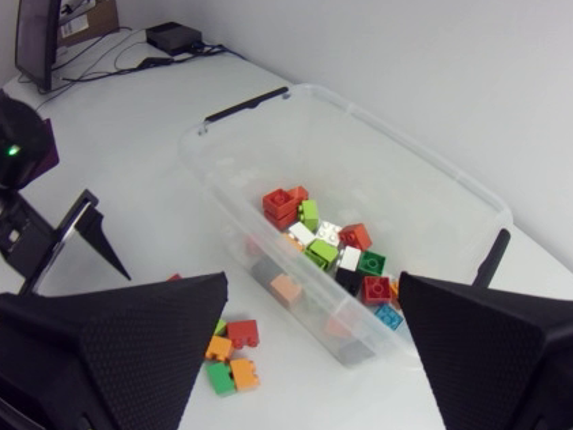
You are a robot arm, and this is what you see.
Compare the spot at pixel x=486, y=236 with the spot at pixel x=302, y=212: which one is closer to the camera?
The spot at pixel x=486, y=236.
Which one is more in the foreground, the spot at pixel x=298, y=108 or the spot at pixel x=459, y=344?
The spot at pixel x=459, y=344.
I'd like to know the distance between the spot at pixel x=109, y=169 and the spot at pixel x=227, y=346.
~394 millimetres.
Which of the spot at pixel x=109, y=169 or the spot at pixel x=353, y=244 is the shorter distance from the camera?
The spot at pixel x=353, y=244.
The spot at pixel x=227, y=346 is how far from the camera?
~295 millimetres.
